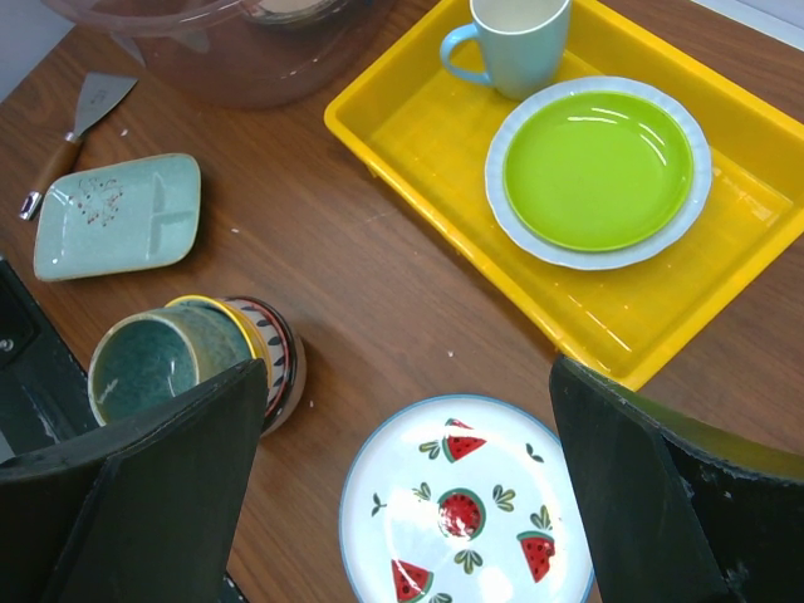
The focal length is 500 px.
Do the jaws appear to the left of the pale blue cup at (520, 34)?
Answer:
yes
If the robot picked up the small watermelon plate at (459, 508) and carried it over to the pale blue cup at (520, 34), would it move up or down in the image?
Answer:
up
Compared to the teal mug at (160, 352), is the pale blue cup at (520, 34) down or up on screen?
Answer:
up
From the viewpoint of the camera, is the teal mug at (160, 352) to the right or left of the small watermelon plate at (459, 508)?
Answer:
left
